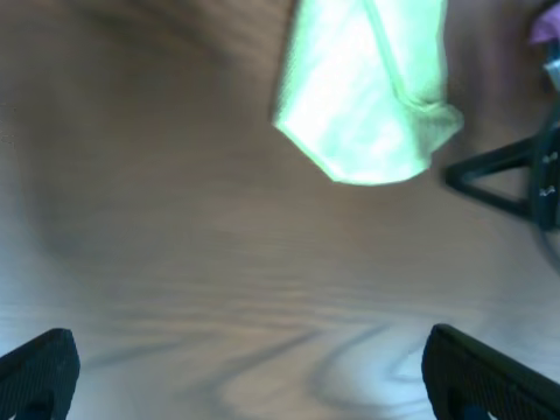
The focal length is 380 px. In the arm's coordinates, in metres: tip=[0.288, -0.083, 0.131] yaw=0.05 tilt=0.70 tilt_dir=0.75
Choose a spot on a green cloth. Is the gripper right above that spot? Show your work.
Green cloth: pixel (365, 116)
Where the gripper would land: (103, 262)
Error right in the picture ≈ 0.199 m
Error up in the picture ≈ 0.105 m
Picture right, in the arm's axes = (cos(yaw), sin(yaw)) = (cos(0.05), sin(0.05)) = (0.999, 0.050)
Picture up, in the arm's axes = (-sin(yaw), cos(yaw)) = (-0.050, 0.999)
Move = error right · picture right + error up · picture up = 0.199 · (0.999, 0.050) + 0.105 · (-0.050, 0.999) = (0.194, 0.115) m
Goal = tip + move = (0.288, -0.083) + (0.194, 0.115) = (0.482, 0.032) m
Distance to move = √(0.194² + 0.115²) = 0.226 m
Lined up (within 0.02 m)? 0.226 ≥ 0.02, so no
